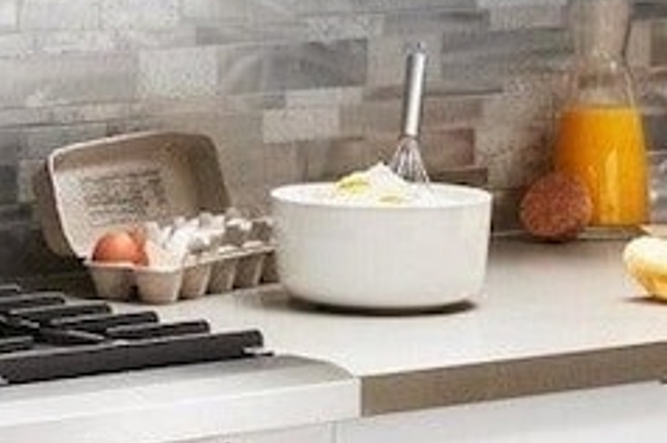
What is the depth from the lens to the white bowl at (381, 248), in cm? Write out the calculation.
Opposite edges: (274, 248), (490, 248)
Physical size parallel to the image plane ~ 20.3 cm
Size in pixels = 490 - 274 = 216 px
Focal length ~ 5050 px
Depth = focal length * physical size / size in pixels = 5050 * 20.3 / 216 = 474.6 cm
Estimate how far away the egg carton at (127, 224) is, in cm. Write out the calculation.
Opposite edges: (37, 222), (268, 222)
Physical size parallel to the image plane ~ 23.0 cm
Size in pixels = 268 - 37 = 231 px
Depth = focal length * physical size / size in pixels = 5050 * 23.0 / 231 = 502.8 cm
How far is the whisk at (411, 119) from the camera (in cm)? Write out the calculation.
Opposite edges: (411, 49), (413, 183)
Physical size parallel to the image plane ~ 13.6 cm
Size in pixels = sqrt((413 - 411)**2 + (183 - 49)**2) = 134 px
Depth = focal length * physical size / size in pixels = 5050 * 13.6 / 134 = 512.5 cm
